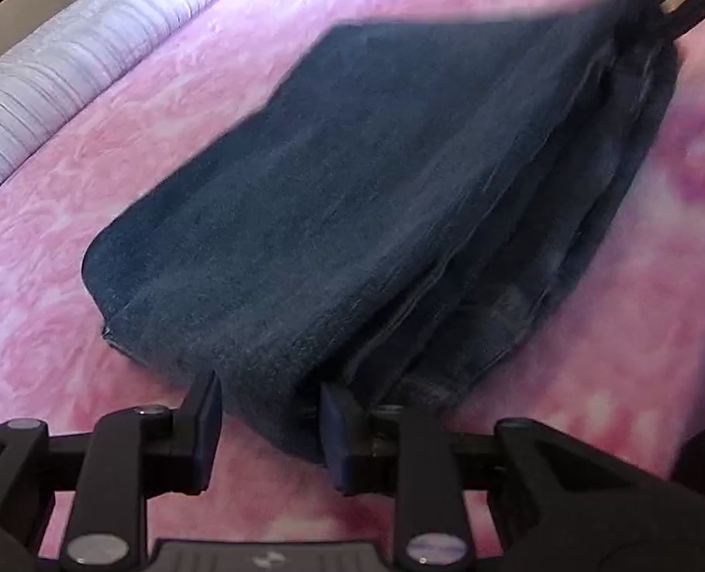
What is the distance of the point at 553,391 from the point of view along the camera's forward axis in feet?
0.70

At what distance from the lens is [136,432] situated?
0.303ft

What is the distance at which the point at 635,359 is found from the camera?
8.14 inches

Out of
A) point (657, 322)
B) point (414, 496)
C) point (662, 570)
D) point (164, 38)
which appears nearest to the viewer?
point (662, 570)

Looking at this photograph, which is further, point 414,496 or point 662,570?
point 414,496

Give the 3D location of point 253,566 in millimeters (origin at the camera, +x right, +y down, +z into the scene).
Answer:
(-10, 32, 59)

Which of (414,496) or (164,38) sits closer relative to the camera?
(414,496)

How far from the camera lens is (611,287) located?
0.756 feet

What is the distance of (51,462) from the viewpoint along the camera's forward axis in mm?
89

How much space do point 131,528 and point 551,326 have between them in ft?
0.66

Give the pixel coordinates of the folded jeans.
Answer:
(396, 213)

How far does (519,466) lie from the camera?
8.4 centimetres

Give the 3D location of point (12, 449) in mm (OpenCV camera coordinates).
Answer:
(-54, 27, 79)

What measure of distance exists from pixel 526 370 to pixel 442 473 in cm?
15.0

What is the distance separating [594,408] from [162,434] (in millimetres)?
163

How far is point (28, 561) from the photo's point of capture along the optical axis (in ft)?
0.17

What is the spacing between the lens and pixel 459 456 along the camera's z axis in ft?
0.32

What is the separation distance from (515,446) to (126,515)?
0.06 meters
